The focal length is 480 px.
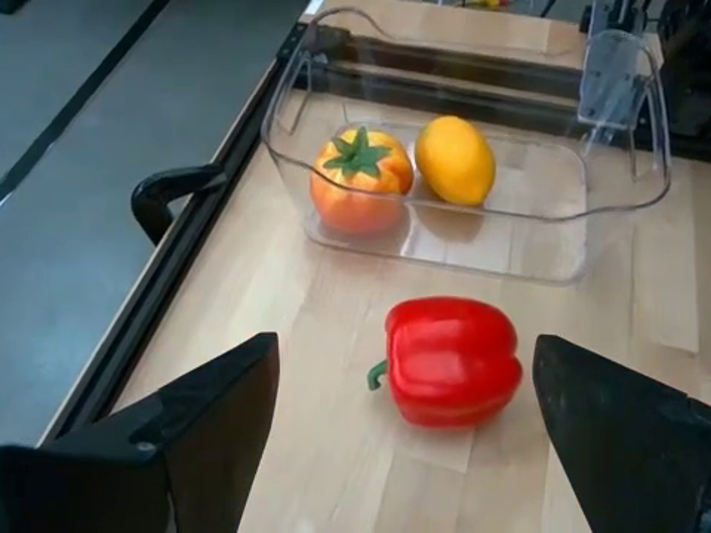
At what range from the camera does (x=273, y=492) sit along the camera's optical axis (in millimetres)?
297

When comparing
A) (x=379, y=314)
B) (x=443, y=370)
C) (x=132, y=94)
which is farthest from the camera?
(x=132, y=94)

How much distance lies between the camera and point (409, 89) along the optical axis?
0.454 meters

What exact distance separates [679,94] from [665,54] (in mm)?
35

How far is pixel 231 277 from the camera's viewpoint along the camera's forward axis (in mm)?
379

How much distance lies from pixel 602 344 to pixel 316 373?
202 mm

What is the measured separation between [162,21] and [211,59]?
369 millimetres

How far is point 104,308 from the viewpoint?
1369mm

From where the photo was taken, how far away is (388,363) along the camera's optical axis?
0.275 meters

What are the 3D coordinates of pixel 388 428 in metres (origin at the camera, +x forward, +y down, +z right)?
(0.312, 0.106, 0.022)

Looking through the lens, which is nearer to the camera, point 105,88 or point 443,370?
point 443,370

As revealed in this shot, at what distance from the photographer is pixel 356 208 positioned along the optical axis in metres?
0.341

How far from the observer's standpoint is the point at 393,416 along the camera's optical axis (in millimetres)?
316

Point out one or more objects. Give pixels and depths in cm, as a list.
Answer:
- pepper (452,361): 26.2 cm

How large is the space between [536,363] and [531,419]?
22.9cm

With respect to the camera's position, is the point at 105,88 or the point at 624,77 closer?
the point at 624,77

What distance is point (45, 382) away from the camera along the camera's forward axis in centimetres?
126.5

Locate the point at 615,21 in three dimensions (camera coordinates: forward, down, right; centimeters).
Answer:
(47.8, -24.9, 26.4)
